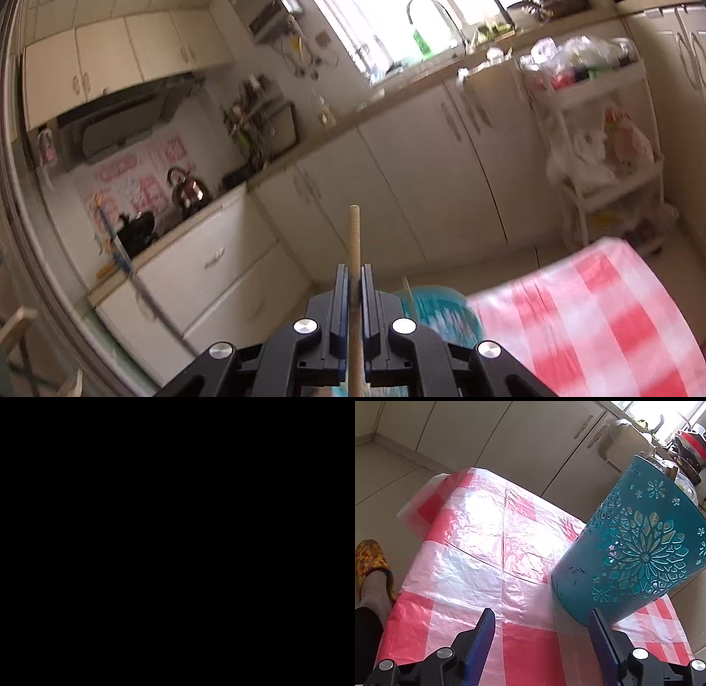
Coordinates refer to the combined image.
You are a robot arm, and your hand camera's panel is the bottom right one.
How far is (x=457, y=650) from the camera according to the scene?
0.078 meters

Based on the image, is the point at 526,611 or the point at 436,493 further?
the point at 436,493

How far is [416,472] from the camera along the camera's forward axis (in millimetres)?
962

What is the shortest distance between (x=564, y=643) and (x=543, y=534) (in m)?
0.160

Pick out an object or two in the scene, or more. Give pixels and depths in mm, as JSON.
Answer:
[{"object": "red-and-white checked tablecloth", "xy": [481, 549], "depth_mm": 202}]

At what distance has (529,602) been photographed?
189mm

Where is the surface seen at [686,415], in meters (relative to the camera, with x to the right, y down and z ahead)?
(1.220, -1.076, 1.091)

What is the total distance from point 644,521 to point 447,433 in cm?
107.4

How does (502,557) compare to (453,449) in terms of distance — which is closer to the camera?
(502,557)

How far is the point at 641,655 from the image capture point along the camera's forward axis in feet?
0.216

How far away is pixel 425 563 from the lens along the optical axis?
6.02 inches

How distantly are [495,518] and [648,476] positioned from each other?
179mm

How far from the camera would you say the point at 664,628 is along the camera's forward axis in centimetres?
30.6

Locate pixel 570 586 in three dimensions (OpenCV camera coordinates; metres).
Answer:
(0.040, 0.043, 0.205)

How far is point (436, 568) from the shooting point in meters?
0.155

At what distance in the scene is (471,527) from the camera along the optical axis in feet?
0.712

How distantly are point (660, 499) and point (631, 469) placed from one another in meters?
0.046

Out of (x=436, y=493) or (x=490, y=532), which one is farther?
(x=436, y=493)
